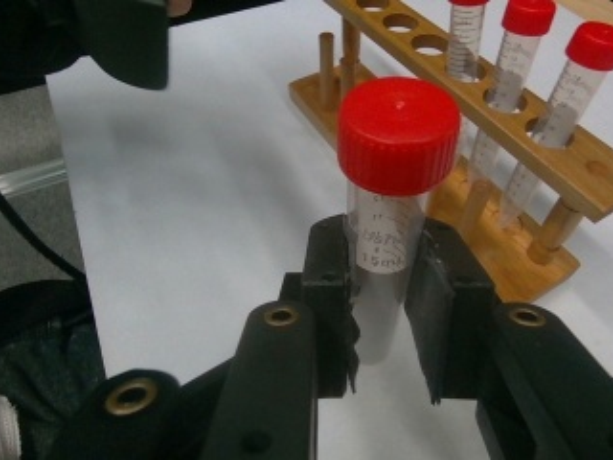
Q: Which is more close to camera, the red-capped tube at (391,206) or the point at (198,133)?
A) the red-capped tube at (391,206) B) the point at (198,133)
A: A
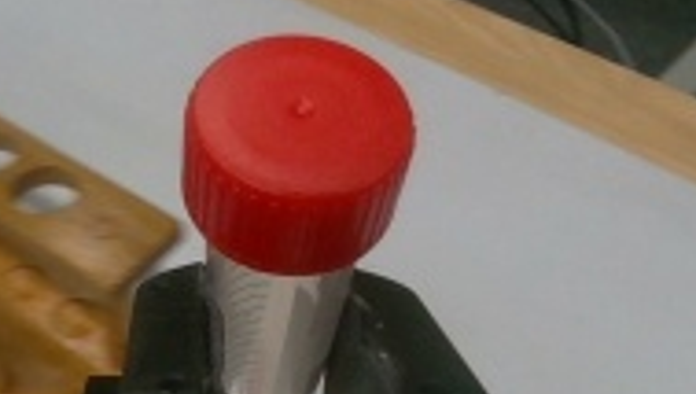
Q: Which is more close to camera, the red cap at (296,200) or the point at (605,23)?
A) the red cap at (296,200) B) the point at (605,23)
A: A
